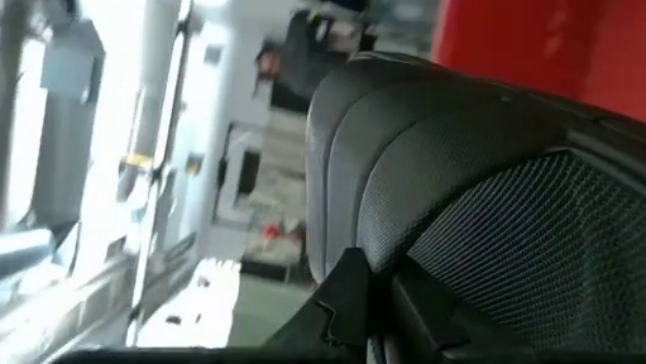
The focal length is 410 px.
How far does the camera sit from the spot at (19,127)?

The distance from the camera to the spot at (19,127) comes out to 8.8 feet.

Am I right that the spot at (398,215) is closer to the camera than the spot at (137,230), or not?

Yes.

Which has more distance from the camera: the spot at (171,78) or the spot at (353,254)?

Between the spot at (353,254) and the spot at (171,78), the greater distance from the camera belongs to the spot at (171,78).

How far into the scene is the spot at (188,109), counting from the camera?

In this image, the depth of the spot at (188,109) is roughly 12.2 feet.

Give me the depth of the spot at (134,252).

The scene depth at the spot at (134,252) is 12.3 feet.

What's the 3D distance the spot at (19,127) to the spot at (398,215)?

From the spot at (19,127) to the spot at (398,215) it is 10.7 feet.

